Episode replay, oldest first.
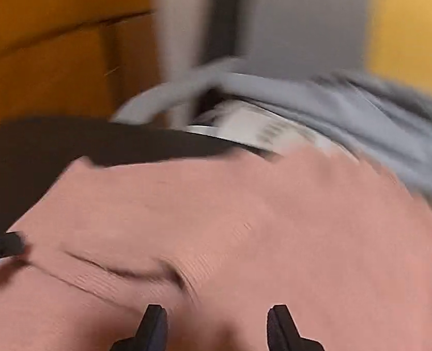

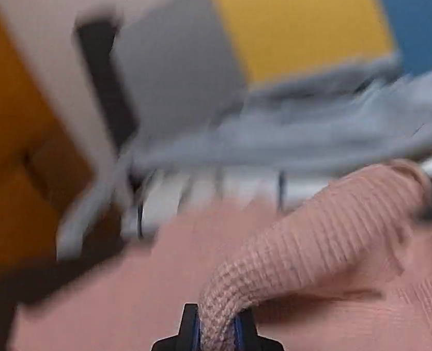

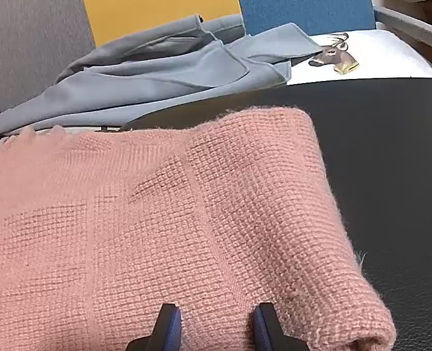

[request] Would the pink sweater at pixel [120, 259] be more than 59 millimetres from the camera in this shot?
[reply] yes
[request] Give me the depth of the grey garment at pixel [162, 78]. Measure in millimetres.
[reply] approximately 596 millimetres
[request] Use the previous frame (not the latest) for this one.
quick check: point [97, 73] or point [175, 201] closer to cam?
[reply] point [175, 201]
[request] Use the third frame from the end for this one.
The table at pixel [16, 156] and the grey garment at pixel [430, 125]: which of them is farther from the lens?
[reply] the grey garment
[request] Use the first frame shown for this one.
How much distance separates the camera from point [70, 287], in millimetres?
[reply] approximately 207 millimetres
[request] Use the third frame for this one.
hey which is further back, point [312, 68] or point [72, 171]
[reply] point [312, 68]
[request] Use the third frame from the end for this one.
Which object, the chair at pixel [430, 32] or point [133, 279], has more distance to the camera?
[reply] the chair at pixel [430, 32]
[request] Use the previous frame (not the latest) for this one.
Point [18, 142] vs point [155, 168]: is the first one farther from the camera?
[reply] yes
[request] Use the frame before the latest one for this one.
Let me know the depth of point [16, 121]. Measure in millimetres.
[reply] approximately 1114 millimetres
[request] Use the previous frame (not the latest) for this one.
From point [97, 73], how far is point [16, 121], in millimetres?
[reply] approximately 427 millimetres
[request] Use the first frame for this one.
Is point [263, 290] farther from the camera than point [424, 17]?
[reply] no
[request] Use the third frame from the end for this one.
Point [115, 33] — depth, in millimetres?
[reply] approximately 1125 millimetres
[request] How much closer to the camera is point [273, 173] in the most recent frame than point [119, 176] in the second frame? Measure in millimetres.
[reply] 696 millimetres
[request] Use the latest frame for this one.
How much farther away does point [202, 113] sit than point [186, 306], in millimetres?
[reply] approximately 204 millimetres
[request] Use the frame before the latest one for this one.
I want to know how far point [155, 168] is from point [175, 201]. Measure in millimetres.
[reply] approximately 156 millimetres
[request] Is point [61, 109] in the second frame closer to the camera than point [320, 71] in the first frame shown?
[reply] no
